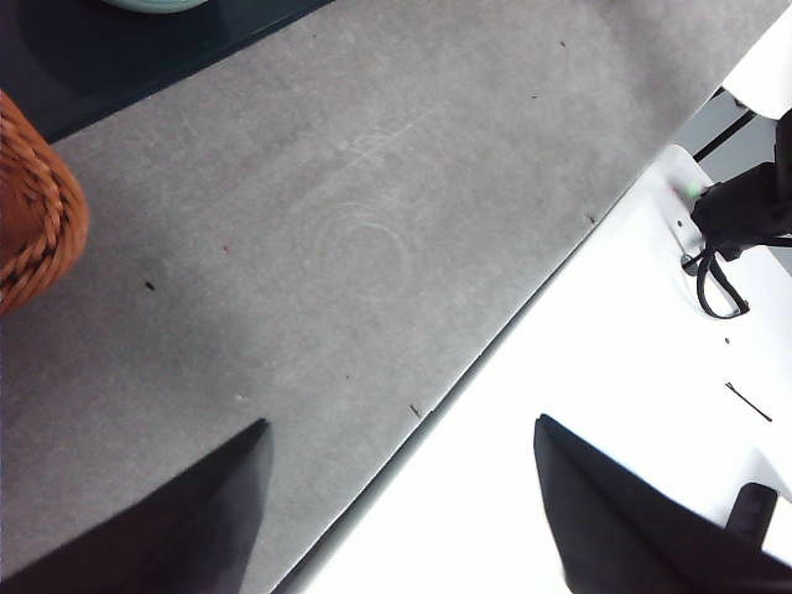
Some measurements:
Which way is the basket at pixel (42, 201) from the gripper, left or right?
Left
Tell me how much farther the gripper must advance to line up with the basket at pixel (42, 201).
11.1 cm
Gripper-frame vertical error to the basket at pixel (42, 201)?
3.0 cm up
